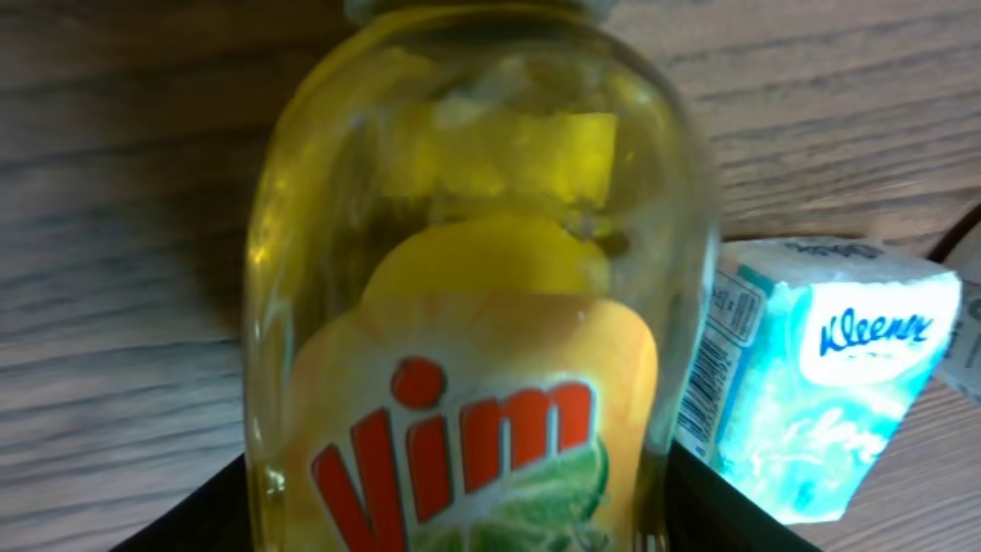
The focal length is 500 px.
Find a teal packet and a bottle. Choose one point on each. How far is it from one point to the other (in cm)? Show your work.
Teal packet: at (833, 308), depth ≈ 9.5 cm
Bottle: at (482, 230), depth ≈ 6.3 cm
Offset across the image ≈ 6.9 cm
Depth offset = 9.5 − 6.3 = 3.2 cm
Total distance = √(offset across the image² + depth offset²) = √(6.9² + 3.2²) = 7.6 cm
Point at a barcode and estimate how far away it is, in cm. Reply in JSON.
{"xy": [702, 399], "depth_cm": 11.3}
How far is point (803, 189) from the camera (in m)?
0.11
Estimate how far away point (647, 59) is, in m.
0.09
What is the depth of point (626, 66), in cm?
8.4
